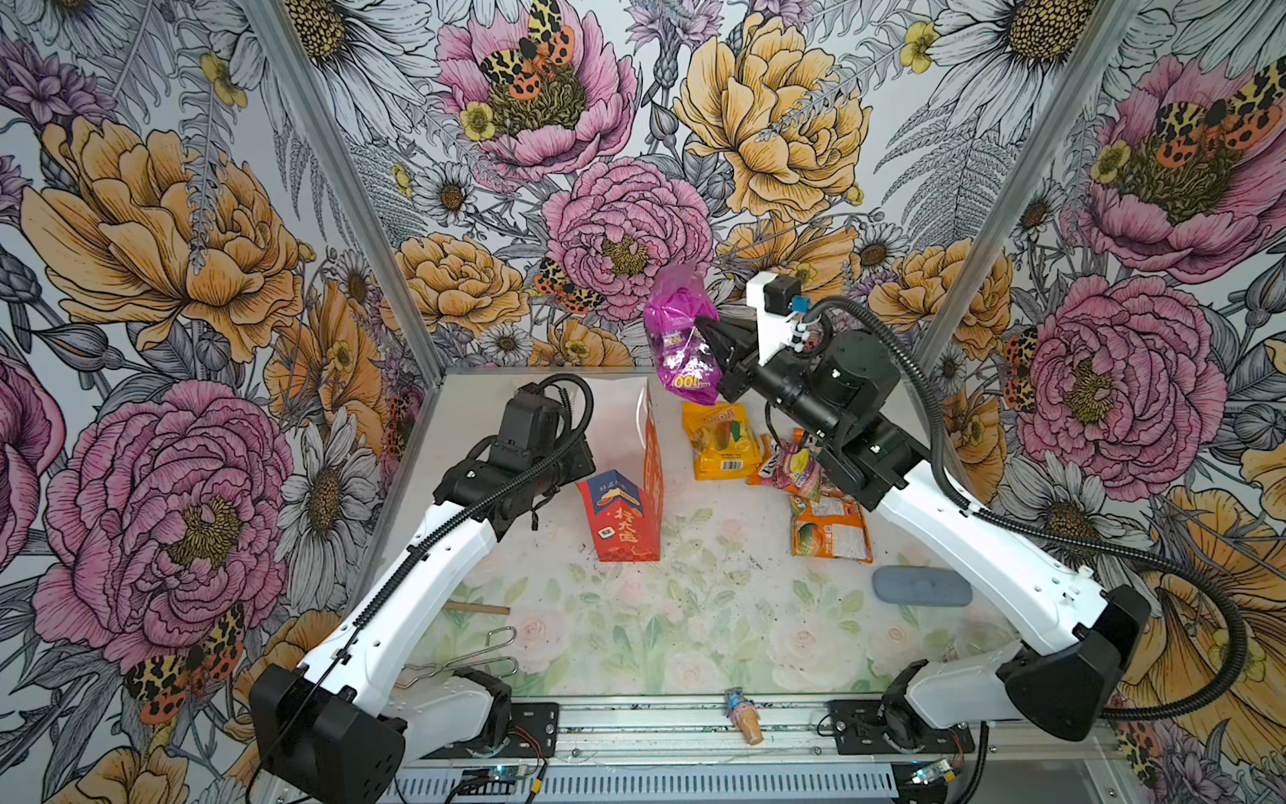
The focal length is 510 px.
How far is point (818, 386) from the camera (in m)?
0.504
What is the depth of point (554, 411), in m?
0.590
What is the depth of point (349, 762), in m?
0.383
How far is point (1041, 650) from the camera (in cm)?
43.1
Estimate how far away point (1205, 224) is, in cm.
62.7
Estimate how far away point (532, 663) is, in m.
0.819
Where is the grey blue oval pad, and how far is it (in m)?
(885, 580), 0.896 m
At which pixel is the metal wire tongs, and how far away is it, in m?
(451, 664), 0.814 m
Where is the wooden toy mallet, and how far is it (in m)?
(452, 606), 0.871 m
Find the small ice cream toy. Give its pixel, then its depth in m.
(745, 715), 0.742 m
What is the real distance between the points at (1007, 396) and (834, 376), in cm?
71.1
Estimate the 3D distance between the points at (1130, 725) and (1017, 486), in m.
0.385
